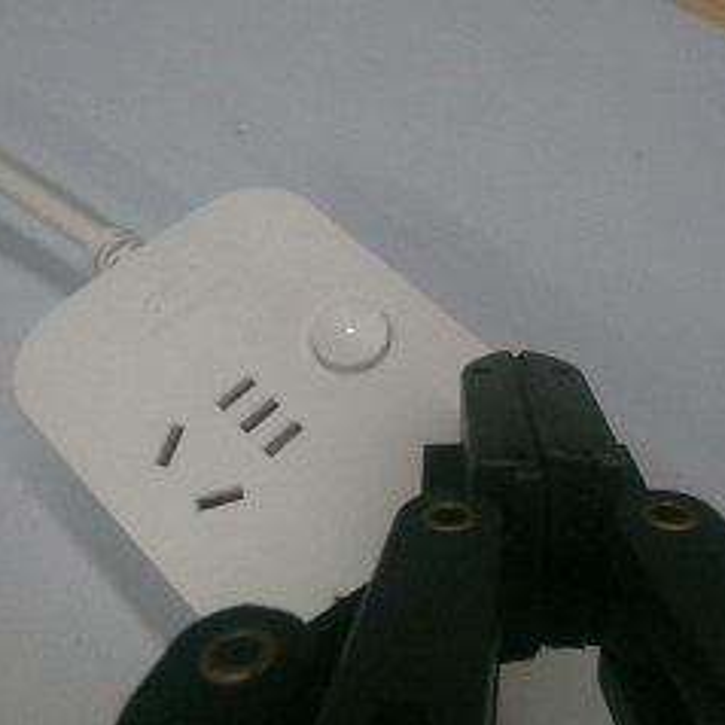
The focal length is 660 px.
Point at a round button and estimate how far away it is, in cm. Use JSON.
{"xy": [351, 327], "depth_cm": 12.4}
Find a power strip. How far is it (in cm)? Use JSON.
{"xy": [236, 379], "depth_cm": 11.9}
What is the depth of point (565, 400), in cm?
8.5
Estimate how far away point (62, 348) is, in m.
0.121
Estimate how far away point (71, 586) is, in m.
0.131
